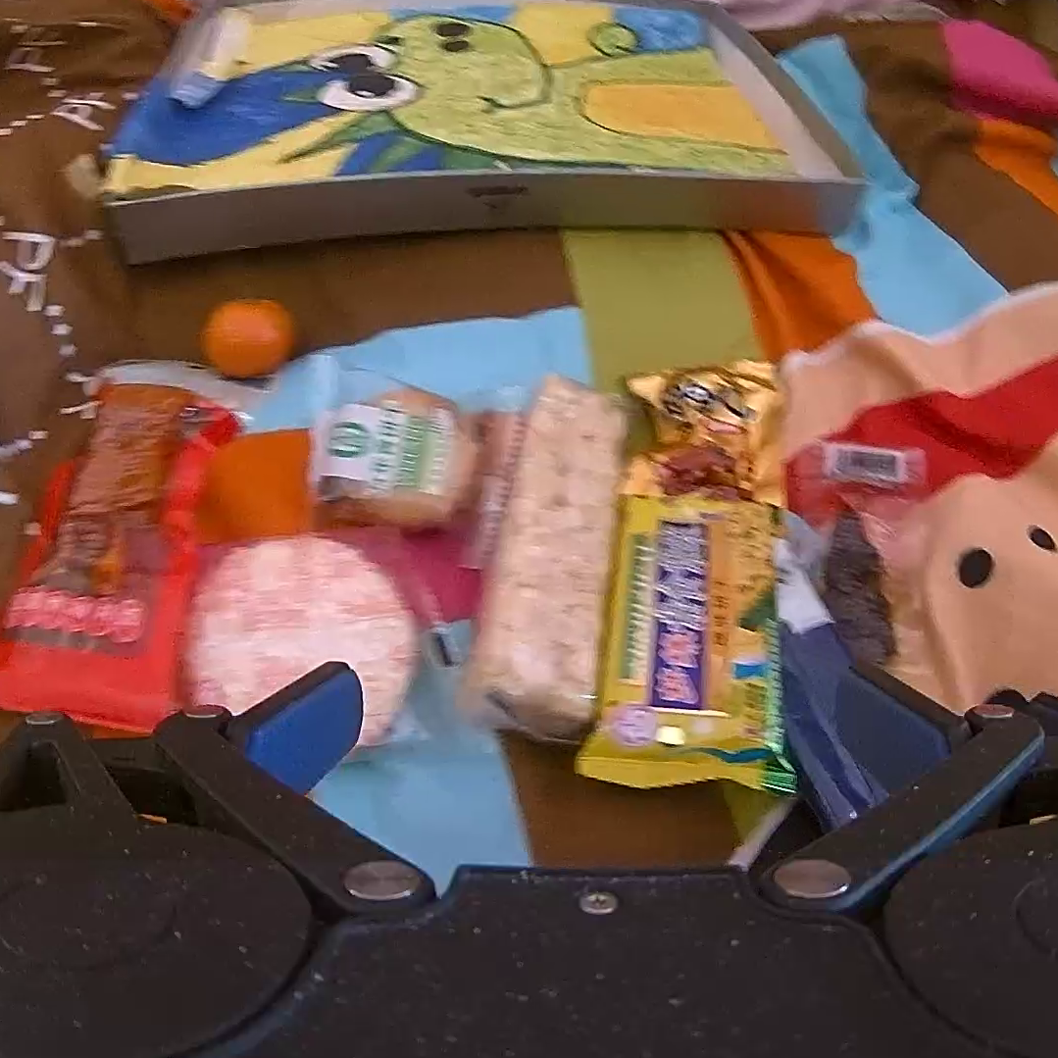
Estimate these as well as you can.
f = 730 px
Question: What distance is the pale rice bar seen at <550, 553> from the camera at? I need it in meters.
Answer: I'd say 0.219 m.

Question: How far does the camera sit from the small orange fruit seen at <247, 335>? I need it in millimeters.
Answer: Estimated at 251 mm.

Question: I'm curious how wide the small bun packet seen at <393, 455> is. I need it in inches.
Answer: That'd be about 2.2 in.

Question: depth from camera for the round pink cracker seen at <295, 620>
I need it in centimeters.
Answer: I'd estimate 19.9 cm.

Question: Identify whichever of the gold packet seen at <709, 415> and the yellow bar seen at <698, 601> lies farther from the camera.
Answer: The gold packet is deeper.

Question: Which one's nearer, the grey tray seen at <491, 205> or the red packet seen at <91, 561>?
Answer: I'd say the red packet.

